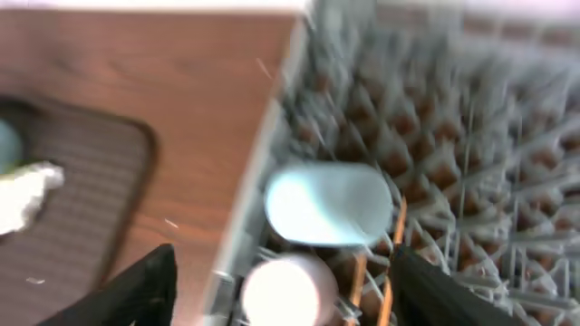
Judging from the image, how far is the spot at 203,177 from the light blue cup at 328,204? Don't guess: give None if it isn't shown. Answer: 0.204 m.
